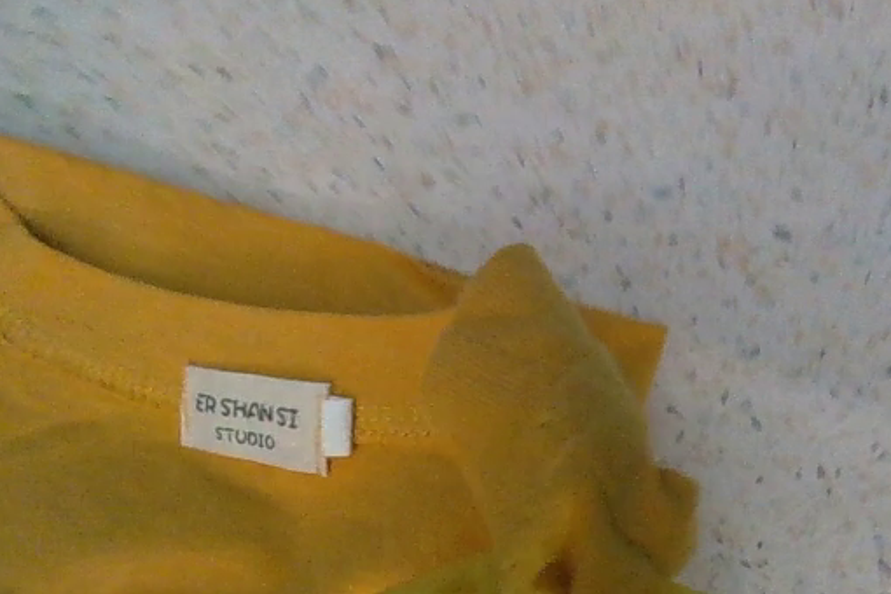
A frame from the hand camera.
(1) Which side edge, right or left, could the t-shirt @ (133, 559) reach only after the longer sideways trip?
Solution: right
(2) In an image editor, if I drag the small white tag @ (276, 421) horizontally until it overlaps the gripper, which direction, right or left, do I drag?
Solution: right
(3) Would the horizontal pixel coordinate of the centre be larger than that of the t-shirt @ (133, 559)?
Solution: yes
(4) From the camera's view, if a tape measure were pulled out from the small white tag @ (276, 421) to reach the gripper, which way would it extend, left or right?
Solution: right
